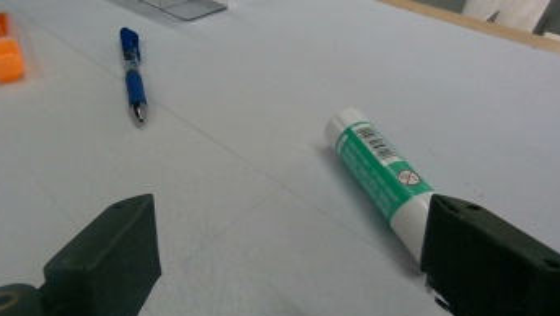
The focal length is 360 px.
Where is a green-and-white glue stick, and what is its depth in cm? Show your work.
Position in the image: (396, 188)
Edge pixels: (368, 194), (408, 165)
Size in pixels = √((408 − 368)² + (194 − 165)²) = 49 px
True size ≈ 2.3 cm
Distance from the camera = focal length × true size ÷ size in pixels = 360 × 2.3 ÷ 49 = 16.9 cm
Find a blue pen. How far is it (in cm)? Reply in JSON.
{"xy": [127, 36], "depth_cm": 30.0}
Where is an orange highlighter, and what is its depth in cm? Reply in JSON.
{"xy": [0, 61], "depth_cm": 25.4}
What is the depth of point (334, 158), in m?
0.211
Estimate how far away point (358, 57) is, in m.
0.301
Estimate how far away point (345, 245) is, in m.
0.168
